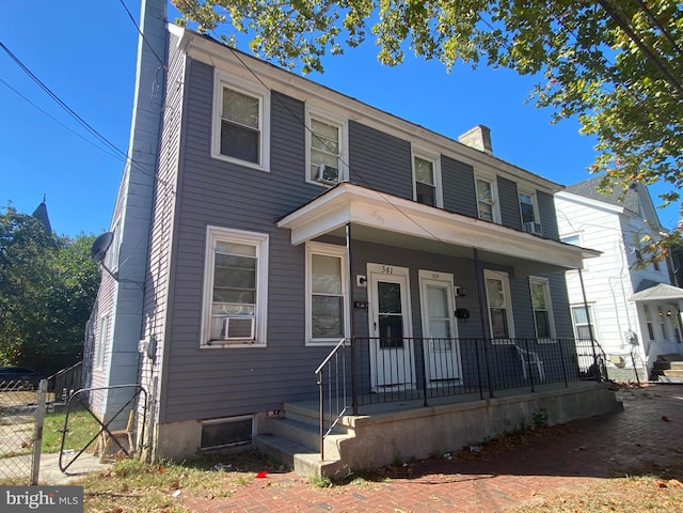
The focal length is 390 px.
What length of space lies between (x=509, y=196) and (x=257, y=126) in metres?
7.63

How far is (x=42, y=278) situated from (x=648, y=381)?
28.6m

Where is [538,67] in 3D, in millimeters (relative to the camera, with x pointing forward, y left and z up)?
(6844, -3435, 3286)

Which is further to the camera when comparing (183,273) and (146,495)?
(183,273)

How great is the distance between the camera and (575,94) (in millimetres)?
7480

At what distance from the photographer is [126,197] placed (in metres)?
7.54

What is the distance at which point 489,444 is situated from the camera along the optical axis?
19.9 ft

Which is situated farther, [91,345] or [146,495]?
[91,345]

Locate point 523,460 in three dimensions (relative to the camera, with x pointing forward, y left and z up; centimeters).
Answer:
(537, -249, -278)

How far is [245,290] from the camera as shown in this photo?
629 centimetres

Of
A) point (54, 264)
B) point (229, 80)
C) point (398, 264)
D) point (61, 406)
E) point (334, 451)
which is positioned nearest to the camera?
point (334, 451)

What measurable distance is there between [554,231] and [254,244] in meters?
10.0

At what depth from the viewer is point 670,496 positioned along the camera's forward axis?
397 cm

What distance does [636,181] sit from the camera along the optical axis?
8.99 m

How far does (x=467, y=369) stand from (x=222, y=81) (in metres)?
7.58

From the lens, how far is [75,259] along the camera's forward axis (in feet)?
76.8

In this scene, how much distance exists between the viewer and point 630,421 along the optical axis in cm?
766

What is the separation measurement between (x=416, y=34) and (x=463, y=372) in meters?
6.81

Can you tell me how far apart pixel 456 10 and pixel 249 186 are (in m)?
4.35

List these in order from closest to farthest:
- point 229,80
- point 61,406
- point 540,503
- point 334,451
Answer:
point 540,503 → point 334,451 → point 229,80 → point 61,406

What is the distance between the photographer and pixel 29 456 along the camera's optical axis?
240 inches

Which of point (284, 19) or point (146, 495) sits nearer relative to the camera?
point (146, 495)

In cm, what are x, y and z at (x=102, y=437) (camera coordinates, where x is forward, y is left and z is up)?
(604, 367, -278)
